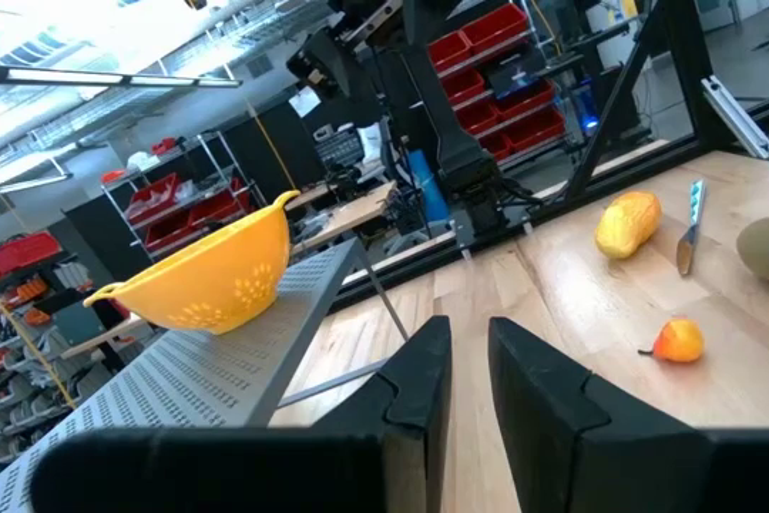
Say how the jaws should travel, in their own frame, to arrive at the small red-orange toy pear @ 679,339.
right 171 mm, down 112 mm, forward 198 mm

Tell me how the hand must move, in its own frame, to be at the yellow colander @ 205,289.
left 177 mm, down 81 mm, forward 216 mm

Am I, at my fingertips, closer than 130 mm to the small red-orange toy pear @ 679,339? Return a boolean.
false

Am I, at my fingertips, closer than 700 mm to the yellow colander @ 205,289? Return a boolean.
true

